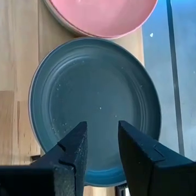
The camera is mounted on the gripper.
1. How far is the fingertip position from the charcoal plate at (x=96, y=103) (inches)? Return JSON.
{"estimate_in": 5.6}
